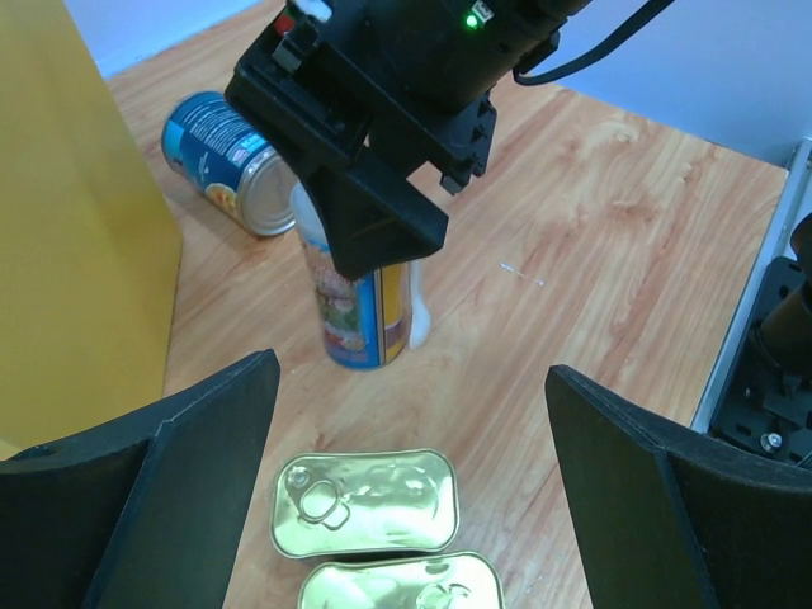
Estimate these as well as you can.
**Question:** Would the lens need a longer focus distance for the slim can seen at (376, 504) than for the tall can seen at (209, 145)?
**Answer:** no

**Question:** After swapping the slim can seen at (376, 504) with the tall can seen at (209, 145), is the tall can seen at (209, 145) on the right or left side of the slim can seen at (376, 504), as seen by the camera?
**Answer:** right

**Question:** Trimming the image upward from its lower edge, which of the slim can seen at (376, 504) or the tall can seen at (209, 145) is the last to be trimmed off?
**Answer:** the tall can

**Question:** If x runs from the photo's left edge rightward, is the tall can seen at (209, 145)'s x minus the slim can seen at (376, 504)'s x negative?
**Answer:** yes

